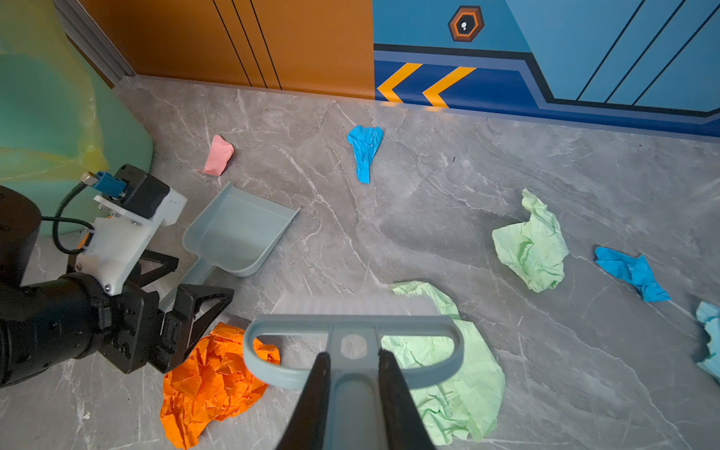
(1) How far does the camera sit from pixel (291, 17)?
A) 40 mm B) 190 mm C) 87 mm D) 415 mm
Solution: D
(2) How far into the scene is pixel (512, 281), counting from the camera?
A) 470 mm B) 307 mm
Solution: B
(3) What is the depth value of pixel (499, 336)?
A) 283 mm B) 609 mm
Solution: A
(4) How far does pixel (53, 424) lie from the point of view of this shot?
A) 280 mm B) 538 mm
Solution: A
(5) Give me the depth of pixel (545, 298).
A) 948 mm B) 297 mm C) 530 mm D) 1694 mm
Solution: B
